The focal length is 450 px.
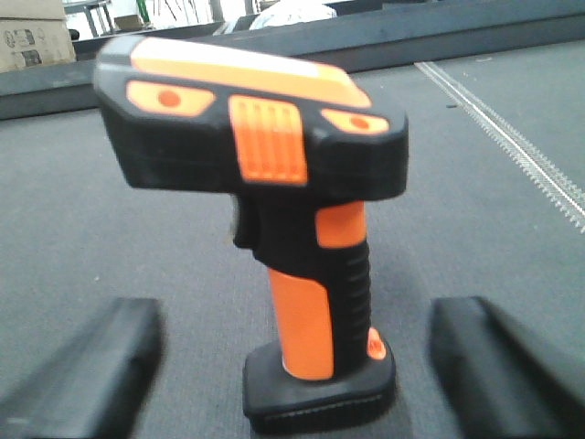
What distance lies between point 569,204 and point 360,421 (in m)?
0.252

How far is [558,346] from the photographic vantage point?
0.250m

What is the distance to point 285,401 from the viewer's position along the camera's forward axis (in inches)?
8.62

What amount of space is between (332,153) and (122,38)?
0.079 m

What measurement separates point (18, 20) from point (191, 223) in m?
0.660

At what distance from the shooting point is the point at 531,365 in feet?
0.285

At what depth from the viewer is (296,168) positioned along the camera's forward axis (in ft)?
0.456

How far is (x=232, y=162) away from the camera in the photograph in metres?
0.134

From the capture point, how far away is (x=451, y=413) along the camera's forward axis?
0.747 ft

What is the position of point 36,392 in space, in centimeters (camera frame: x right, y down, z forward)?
(-4.3, 3.2, 7.7)

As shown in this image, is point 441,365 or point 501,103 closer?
point 441,365

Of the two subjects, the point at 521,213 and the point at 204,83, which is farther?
the point at 521,213

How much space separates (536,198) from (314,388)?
26.3 centimetres

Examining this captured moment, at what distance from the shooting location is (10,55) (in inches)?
30.88

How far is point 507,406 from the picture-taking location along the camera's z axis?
0.308 ft

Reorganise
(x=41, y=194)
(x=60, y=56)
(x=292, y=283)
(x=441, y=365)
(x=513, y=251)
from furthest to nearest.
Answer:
(x=60, y=56)
(x=41, y=194)
(x=513, y=251)
(x=292, y=283)
(x=441, y=365)

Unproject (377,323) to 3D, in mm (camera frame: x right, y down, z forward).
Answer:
(54, 73, 283)

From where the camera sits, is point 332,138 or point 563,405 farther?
point 332,138

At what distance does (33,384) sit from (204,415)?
18.5cm

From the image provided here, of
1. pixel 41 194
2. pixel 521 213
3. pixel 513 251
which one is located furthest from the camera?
pixel 41 194

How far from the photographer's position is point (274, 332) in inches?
11.34

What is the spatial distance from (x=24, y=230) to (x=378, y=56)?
0.569m

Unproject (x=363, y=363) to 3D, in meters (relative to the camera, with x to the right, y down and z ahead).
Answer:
(0.035, 0.077, 0.220)
